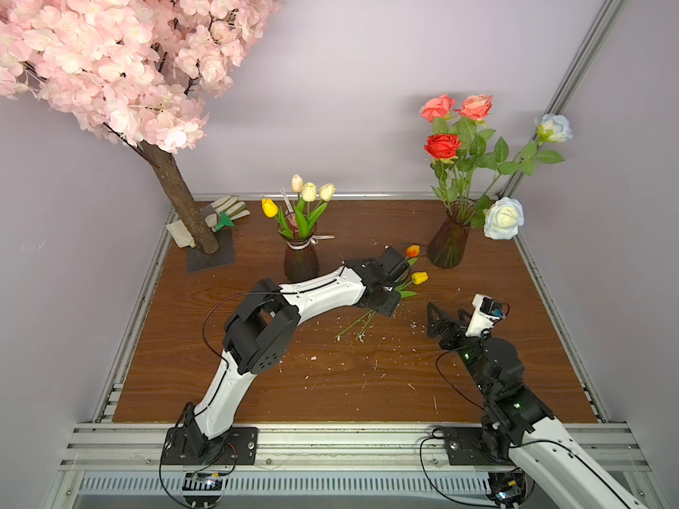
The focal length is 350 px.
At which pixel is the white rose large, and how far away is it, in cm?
(503, 219), 70.5 cm
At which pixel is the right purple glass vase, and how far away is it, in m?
(446, 247), 0.978 m
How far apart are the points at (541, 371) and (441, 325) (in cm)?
34.9
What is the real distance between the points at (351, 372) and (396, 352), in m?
0.127
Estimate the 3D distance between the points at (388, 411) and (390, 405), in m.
0.015
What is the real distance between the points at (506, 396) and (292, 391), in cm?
45.8
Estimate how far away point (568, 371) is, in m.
0.857
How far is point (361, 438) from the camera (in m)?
0.770
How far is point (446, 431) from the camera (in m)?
0.763
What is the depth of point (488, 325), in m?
0.706
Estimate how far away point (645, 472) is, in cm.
72.0
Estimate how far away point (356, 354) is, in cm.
88.0
